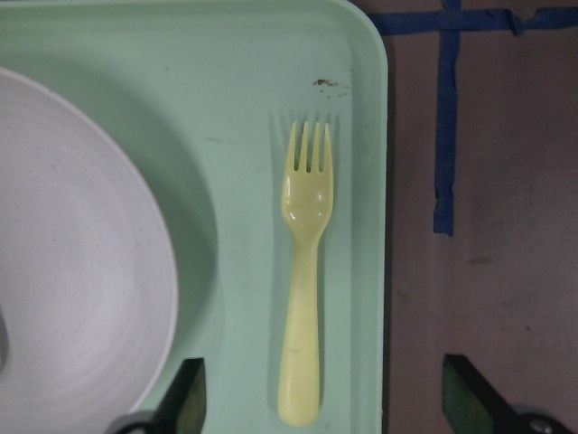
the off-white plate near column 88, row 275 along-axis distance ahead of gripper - 5.3 centimeters
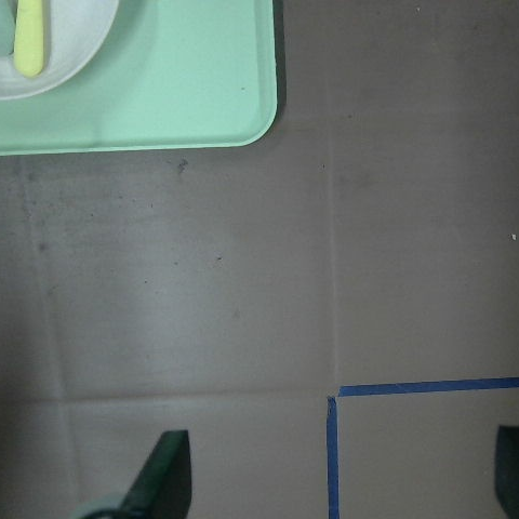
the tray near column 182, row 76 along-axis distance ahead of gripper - 25.1 centimeters
